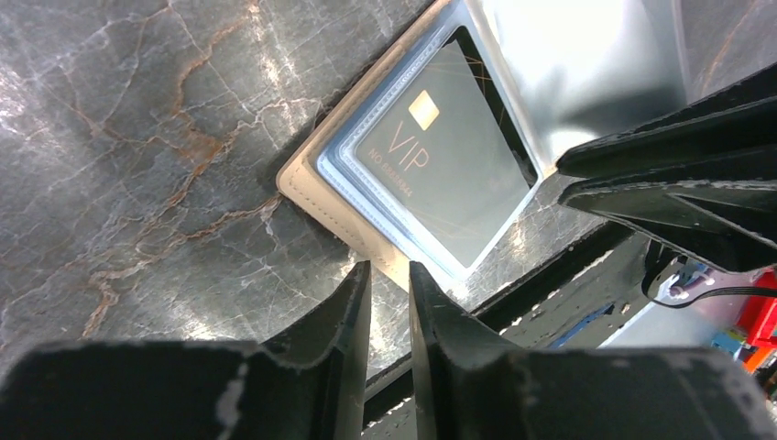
the black VIP card physical width:
5cm
camera-to-tan card holder distance:
12cm
the black VIP card depth from viewpoint:
14cm
